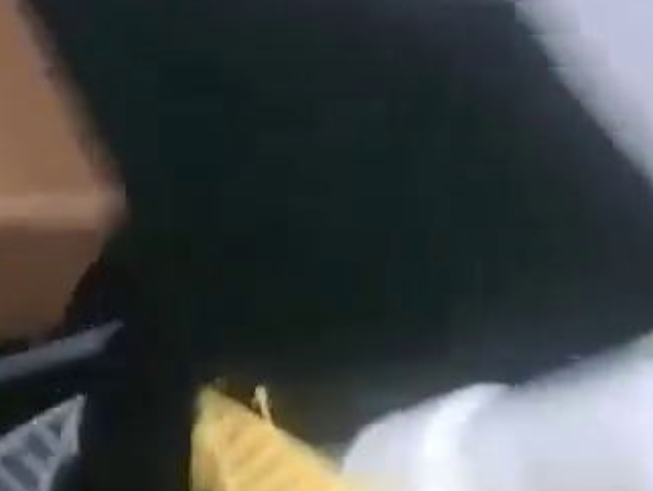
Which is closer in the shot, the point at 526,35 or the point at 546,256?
the point at 546,256

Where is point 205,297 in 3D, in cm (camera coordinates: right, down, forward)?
(-4.4, 1.9, 33.2)

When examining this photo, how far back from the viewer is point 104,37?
0.435m

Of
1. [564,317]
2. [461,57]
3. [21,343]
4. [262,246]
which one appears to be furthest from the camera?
[461,57]

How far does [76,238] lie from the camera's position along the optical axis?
250 millimetres

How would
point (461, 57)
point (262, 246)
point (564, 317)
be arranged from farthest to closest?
1. point (461, 57)
2. point (564, 317)
3. point (262, 246)

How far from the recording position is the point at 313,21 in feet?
1.888

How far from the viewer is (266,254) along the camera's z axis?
0.373 metres

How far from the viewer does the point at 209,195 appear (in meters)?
0.383

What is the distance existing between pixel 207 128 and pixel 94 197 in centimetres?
17.0

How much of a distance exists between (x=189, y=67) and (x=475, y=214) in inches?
6.56

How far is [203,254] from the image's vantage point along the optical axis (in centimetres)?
35.1

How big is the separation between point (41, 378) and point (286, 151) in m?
0.211

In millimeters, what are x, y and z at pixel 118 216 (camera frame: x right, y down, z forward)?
(-78, -11, 340)

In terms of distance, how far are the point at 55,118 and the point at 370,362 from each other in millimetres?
151

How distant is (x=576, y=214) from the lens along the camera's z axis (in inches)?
22.25

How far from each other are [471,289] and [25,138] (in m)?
0.227

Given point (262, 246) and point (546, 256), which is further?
point (546, 256)

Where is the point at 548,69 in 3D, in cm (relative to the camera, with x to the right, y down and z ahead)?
(16.6, -13.3, 73.8)

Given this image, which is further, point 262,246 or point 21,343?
point 262,246

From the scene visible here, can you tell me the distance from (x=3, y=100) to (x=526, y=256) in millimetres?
286

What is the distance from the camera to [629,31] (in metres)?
0.780

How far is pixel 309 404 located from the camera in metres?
0.321
